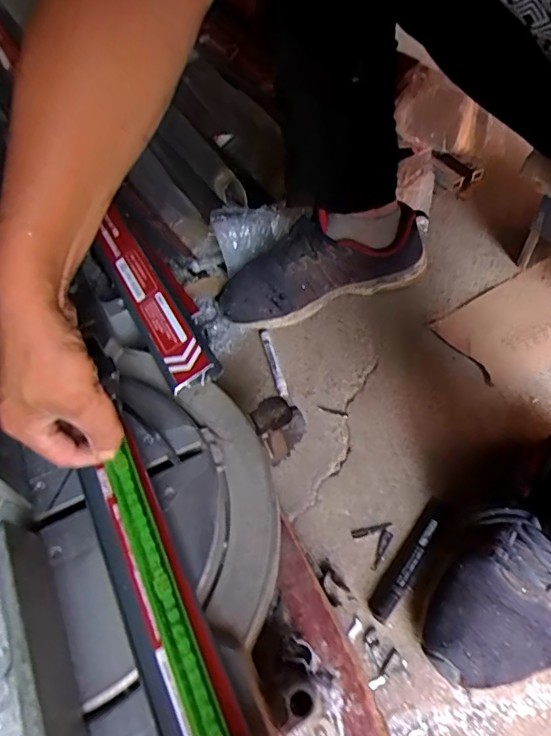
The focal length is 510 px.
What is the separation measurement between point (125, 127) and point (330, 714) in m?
0.453

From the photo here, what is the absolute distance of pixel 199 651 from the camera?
12.79 inches

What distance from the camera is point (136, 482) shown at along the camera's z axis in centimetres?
38.9

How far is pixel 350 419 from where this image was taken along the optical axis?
58.2 centimetres

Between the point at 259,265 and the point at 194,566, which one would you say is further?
the point at 259,265

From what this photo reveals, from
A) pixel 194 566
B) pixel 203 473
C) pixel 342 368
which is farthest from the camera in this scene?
pixel 342 368

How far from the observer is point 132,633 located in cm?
36.6

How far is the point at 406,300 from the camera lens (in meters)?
0.683

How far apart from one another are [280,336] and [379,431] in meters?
0.176

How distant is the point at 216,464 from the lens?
17.68 inches

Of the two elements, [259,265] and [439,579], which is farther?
[259,265]

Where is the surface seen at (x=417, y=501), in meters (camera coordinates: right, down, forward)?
(0.146, 0.138, 0.521)

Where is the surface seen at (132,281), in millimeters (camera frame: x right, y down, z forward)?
(-156, -94, 552)

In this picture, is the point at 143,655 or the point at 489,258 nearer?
the point at 143,655

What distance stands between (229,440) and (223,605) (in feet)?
0.455

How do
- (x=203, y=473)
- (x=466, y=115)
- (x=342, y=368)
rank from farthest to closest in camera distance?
(x=466, y=115), (x=342, y=368), (x=203, y=473)

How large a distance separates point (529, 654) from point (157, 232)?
0.650 meters

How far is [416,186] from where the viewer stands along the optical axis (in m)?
0.699

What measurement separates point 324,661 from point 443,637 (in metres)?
0.100

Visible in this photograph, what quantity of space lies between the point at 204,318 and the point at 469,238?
0.409 metres

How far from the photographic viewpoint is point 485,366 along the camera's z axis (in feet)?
2.010

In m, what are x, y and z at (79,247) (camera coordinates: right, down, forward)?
(-0.137, -0.084, 0.354)

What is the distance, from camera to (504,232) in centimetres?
75.1
